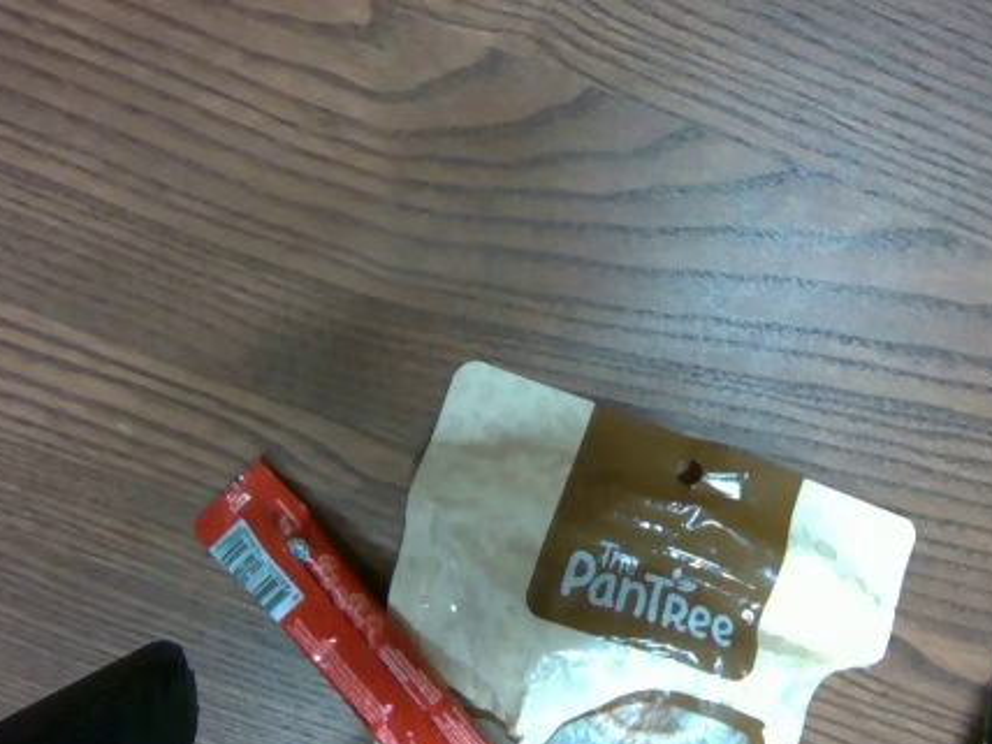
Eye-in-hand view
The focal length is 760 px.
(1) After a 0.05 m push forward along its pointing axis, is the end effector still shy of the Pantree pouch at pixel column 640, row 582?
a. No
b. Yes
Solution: b
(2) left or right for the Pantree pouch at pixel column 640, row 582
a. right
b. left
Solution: a
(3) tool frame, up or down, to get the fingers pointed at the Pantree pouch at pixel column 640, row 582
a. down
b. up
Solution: a
